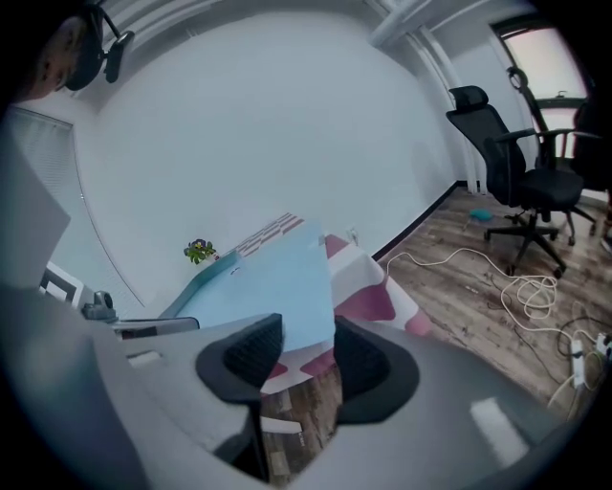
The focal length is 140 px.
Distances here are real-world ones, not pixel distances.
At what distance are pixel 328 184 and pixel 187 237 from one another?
1001 millimetres

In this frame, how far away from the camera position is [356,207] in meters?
1.030

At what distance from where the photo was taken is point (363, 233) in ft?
3.634

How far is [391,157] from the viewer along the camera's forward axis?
100.7cm

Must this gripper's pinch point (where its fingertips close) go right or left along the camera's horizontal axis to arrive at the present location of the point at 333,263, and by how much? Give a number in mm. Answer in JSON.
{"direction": "right", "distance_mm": 37}

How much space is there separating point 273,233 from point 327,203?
57.2cm

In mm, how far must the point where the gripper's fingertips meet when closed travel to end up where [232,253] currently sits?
388

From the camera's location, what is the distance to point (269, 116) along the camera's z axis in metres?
0.716

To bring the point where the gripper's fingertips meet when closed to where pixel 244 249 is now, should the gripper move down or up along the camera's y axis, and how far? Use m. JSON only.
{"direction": "up", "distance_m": 0.041}

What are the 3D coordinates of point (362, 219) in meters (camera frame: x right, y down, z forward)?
(0.439, -0.210, 1.073)

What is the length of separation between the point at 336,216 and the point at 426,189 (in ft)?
3.750

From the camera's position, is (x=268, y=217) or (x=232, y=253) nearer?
(x=232, y=253)

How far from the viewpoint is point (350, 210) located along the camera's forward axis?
40.34 inches

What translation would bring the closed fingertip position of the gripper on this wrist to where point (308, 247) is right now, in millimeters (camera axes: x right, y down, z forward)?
(10, -52, 106)

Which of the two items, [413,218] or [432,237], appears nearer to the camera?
[432,237]

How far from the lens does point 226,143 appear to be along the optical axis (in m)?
0.701

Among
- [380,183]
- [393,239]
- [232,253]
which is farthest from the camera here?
[393,239]

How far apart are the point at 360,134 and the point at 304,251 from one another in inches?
45.72

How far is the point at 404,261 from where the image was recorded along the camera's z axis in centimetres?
106.2

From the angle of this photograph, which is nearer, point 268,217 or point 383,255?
point 268,217

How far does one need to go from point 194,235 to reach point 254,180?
0.526 metres

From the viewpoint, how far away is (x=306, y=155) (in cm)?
84.6

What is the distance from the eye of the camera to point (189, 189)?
2.345ft

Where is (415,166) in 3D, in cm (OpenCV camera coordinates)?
(105.1, -77.8, 109.5)

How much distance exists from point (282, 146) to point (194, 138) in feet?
1.858

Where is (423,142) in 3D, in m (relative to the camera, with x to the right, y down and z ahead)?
(1.204, -1.080, 1.056)

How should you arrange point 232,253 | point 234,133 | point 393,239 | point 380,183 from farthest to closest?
point 393,239 → point 380,183 → point 234,133 → point 232,253
